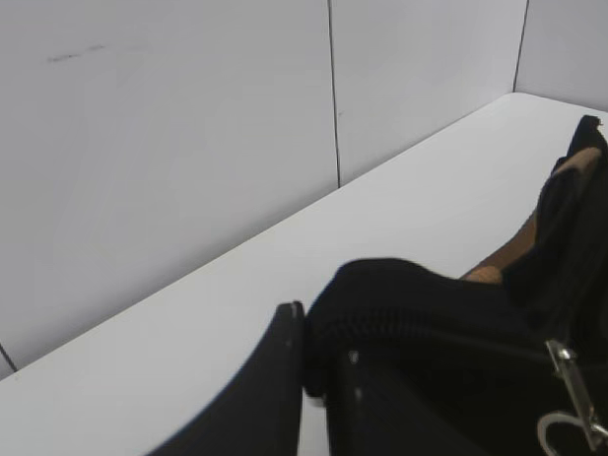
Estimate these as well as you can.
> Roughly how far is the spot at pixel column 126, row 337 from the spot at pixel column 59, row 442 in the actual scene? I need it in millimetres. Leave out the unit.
97
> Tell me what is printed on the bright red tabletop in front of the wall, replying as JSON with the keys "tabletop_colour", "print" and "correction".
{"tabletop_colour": "white", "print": null, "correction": "The tabletop is white, not bright red, and no print is visible on it."}
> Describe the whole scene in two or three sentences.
A bare white surface stretches in front of a pale grey wall made of panels with thin dark seams. Dark, out-of-focus shapes fill the lower part of the view, and a black and brown form reaches up the right side. A shiny metal piece is visible in the lower right corner.
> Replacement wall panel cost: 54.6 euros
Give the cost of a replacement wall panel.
A replacement wall panel costs 54.6 euros.
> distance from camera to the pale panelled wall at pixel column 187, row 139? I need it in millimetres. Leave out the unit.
472
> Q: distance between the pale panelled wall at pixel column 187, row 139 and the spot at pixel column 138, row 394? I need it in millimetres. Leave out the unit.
233
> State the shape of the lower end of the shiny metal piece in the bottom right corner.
It curves round into a loop, like a ring.
